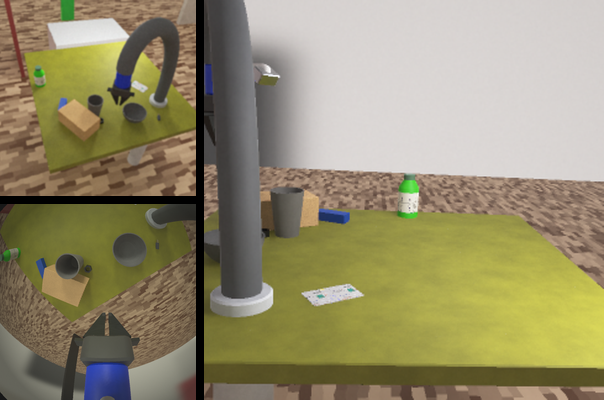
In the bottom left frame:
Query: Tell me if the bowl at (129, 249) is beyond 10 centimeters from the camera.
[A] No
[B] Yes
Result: [B] Yes
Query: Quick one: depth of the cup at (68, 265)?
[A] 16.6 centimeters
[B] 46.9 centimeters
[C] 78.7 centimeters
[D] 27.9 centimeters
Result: [D] 27.9 centimeters
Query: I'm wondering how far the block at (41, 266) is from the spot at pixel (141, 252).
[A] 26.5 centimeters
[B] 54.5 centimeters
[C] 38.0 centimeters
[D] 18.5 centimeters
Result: [C] 38.0 centimeters
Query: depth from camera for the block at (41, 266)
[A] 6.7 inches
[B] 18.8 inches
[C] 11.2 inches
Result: [C] 11.2 inches
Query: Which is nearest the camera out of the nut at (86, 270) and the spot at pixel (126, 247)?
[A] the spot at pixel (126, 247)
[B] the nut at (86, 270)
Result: [A] the spot at pixel (126, 247)
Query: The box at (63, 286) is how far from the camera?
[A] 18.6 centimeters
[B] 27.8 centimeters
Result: [B] 27.8 centimeters
